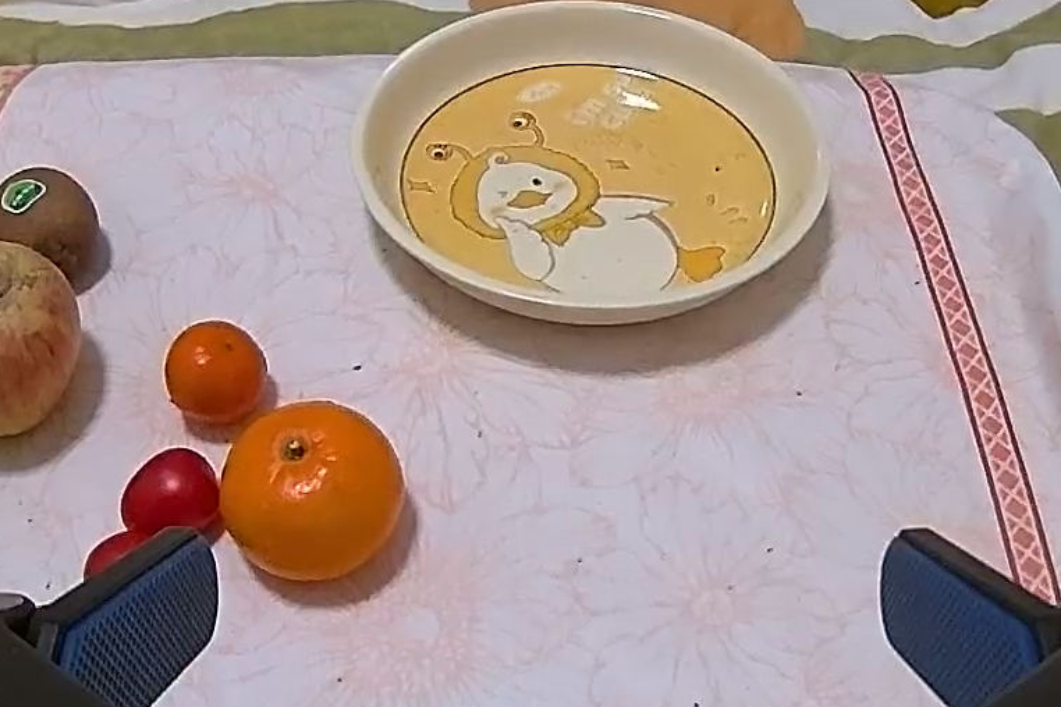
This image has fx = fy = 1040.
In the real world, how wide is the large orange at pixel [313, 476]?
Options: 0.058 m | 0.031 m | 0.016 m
0.058 m
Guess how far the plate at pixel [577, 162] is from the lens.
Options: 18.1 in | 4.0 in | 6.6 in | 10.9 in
18.1 in
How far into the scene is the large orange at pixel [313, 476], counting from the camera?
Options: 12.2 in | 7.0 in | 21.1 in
12.2 in
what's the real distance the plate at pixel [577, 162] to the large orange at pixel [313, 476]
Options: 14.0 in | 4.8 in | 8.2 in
8.2 in
